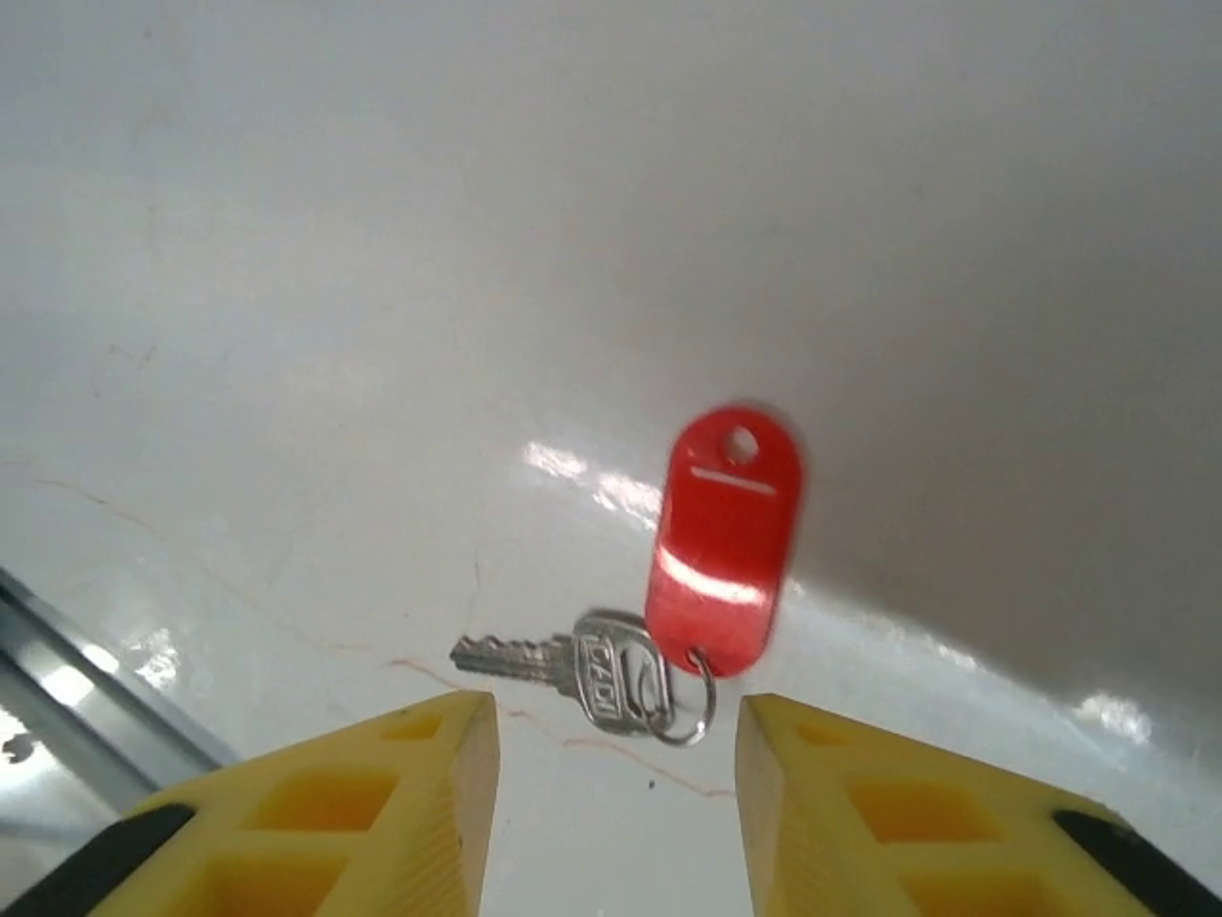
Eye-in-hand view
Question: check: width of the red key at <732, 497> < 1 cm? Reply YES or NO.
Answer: NO

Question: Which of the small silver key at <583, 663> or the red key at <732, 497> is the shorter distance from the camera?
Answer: the red key

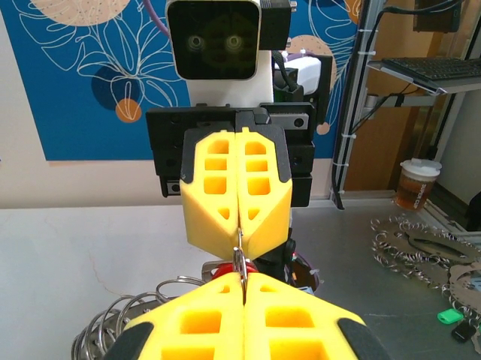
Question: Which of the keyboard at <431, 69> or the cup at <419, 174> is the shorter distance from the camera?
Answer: the keyboard

